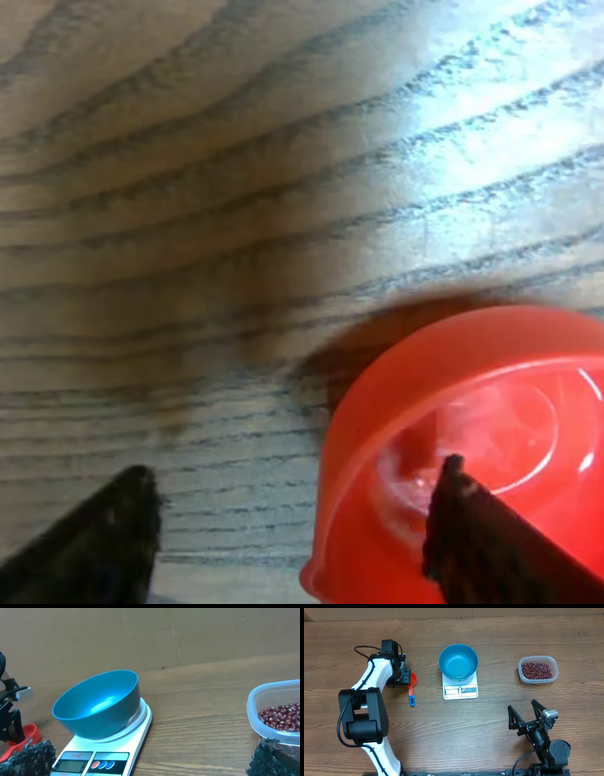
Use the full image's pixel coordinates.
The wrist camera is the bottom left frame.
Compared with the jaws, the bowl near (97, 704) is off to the left.
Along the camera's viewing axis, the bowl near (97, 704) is 18 inches out.
